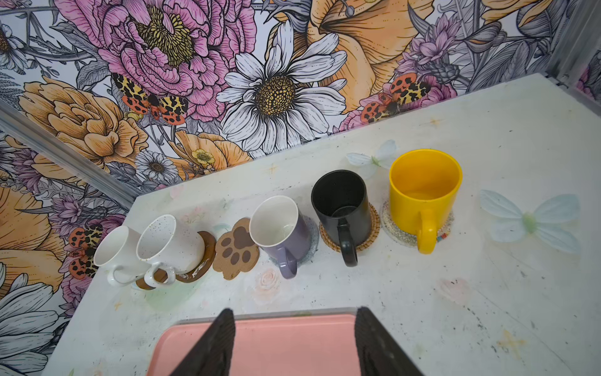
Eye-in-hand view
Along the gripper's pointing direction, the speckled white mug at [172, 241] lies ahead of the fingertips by 25.0 cm.
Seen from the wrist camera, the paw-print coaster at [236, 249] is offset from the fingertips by 11.9 cm to the left.
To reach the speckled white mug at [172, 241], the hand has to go left.
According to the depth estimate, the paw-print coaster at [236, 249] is 44.2 cm from the camera.
